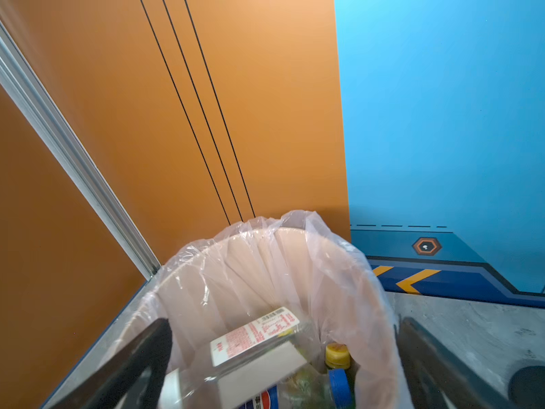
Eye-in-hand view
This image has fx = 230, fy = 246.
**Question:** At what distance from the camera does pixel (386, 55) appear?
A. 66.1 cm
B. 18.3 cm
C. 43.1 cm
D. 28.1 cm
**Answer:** D

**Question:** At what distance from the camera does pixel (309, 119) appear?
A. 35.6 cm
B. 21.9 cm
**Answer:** A

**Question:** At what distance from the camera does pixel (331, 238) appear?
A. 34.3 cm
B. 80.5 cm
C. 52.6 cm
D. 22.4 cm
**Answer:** D

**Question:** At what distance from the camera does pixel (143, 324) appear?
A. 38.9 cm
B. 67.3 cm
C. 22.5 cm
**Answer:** C

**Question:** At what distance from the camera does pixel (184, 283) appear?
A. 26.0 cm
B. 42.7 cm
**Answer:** A

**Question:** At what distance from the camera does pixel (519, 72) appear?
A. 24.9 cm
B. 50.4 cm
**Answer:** A

